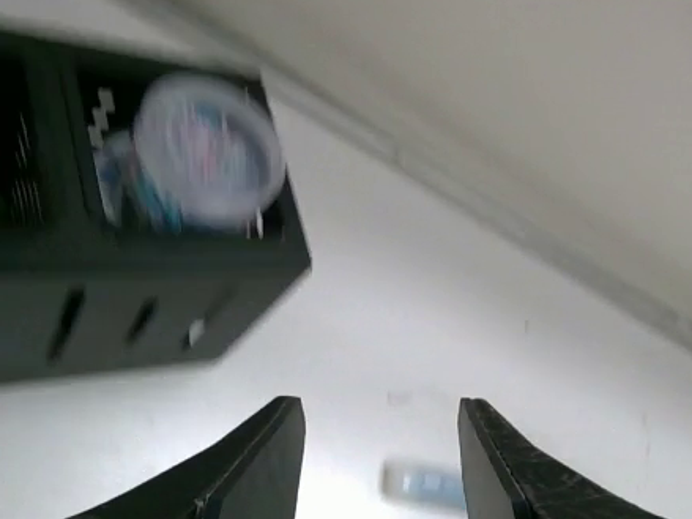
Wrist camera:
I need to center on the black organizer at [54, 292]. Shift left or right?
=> left
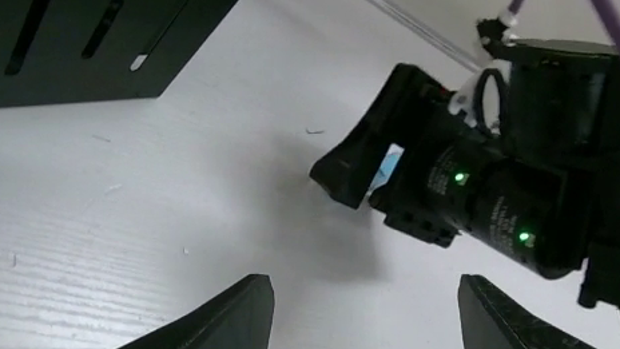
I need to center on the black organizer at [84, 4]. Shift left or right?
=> left
